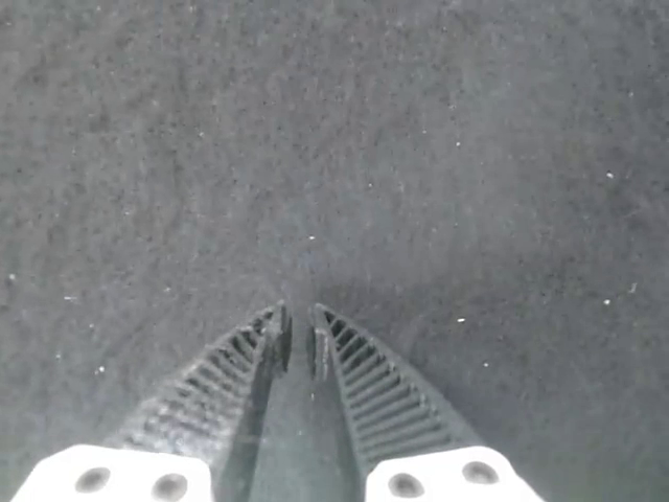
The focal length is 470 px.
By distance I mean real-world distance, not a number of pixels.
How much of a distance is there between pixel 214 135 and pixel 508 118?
0.300 ft

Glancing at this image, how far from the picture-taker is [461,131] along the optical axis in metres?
0.147

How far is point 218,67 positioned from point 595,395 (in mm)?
149

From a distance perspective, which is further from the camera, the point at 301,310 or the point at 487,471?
the point at 301,310

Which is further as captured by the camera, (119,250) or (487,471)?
(119,250)

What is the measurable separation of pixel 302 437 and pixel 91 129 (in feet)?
0.374

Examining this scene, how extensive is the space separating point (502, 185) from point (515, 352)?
0.165 ft

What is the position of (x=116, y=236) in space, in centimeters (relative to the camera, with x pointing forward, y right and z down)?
(14.6, -6.5, -0.3)

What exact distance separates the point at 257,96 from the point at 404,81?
4.6 cm

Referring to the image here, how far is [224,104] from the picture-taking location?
0.149m

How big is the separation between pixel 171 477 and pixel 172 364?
6.1 cm

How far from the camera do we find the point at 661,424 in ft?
0.442

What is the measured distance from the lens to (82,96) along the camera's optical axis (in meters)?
0.150

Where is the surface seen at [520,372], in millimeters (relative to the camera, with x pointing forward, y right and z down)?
(136, 55, 37)

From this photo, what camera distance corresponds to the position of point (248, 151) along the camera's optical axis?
0.484 ft

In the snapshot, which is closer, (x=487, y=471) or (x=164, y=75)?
(x=487, y=471)

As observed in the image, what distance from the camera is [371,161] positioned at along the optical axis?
0.147 meters

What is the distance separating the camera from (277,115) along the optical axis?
0.148m

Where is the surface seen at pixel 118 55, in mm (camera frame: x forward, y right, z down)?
(151, -67, -60)

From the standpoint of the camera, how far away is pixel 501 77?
0.485 feet

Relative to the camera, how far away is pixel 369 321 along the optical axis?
0.140 metres
